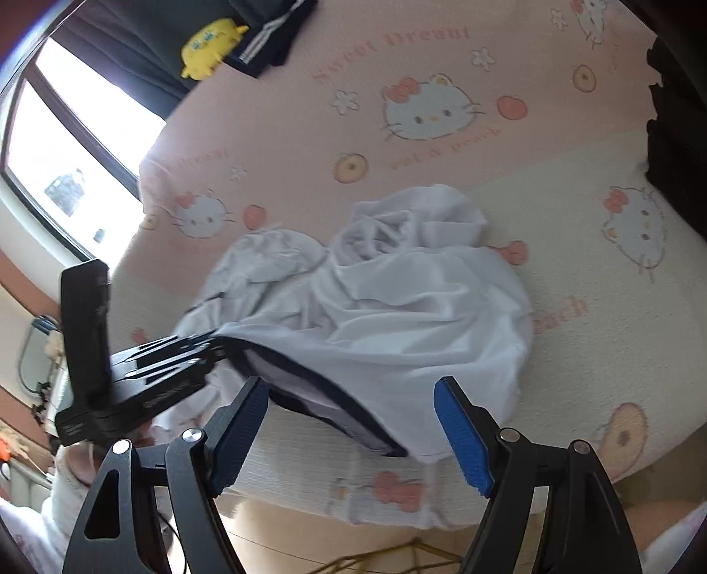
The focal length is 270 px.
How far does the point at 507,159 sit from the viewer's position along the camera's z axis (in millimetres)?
319

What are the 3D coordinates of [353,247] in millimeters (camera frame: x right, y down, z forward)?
(0, -62, 278)

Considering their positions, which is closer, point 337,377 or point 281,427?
point 337,377

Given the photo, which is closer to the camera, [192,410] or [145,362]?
[145,362]

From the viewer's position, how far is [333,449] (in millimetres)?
233

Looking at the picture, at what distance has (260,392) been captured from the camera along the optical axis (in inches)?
4.07

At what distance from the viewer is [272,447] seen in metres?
0.27

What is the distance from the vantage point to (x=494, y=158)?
0.33 meters

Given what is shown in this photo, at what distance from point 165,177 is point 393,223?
0.69 meters

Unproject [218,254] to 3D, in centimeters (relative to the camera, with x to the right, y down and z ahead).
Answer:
(-34.1, -13.5, 62.0)

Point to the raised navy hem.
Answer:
[345,394]

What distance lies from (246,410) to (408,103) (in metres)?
0.54

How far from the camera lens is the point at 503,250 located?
0.830 feet

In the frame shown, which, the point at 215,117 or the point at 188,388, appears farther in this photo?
the point at 215,117

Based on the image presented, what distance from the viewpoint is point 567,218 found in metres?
0.22

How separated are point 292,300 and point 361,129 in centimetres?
36.1

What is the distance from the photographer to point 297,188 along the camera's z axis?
52.5cm

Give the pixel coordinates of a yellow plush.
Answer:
[212, 46]

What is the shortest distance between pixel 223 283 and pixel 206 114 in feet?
1.44
